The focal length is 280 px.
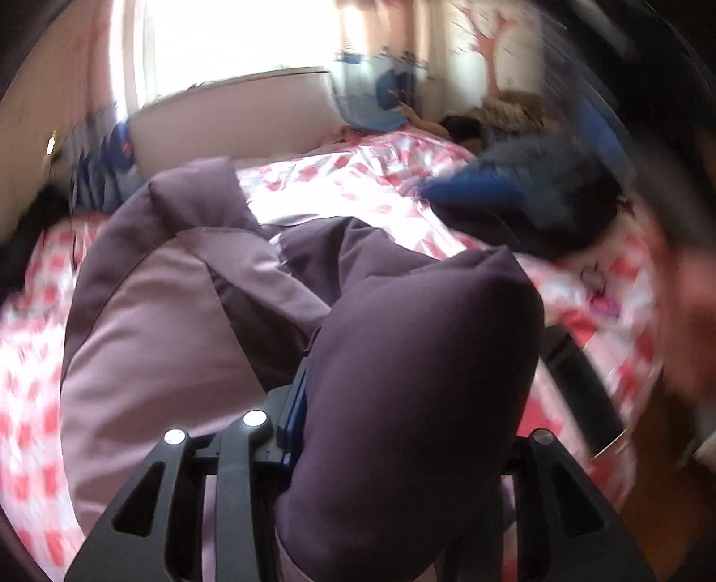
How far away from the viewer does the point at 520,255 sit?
1.252 feet

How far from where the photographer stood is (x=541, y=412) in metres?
0.205

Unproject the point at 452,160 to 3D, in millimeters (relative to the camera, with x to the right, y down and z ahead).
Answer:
(292, -436, 746)

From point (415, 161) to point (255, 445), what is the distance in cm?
87.7

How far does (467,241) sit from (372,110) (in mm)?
962

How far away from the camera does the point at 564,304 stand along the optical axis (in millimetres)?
296

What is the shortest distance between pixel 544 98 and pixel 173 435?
1481 millimetres

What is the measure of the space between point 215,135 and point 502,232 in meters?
1.047

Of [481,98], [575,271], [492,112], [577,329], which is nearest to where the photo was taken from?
[577,329]

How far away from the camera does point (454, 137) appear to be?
951mm

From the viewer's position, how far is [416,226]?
0.475m

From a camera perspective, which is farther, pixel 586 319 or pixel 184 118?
pixel 184 118

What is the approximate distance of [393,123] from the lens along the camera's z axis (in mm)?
1021

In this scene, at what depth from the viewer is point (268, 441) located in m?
0.072

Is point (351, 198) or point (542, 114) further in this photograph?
point (542, 114)

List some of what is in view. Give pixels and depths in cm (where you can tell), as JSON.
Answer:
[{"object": "white headboard", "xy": [233, 112], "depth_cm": 81.9}, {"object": "large purple padded jacket", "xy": [179, 305]}]

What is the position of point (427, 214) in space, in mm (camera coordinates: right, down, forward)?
(135, -169, 511)

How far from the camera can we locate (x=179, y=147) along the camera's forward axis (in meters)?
0.772
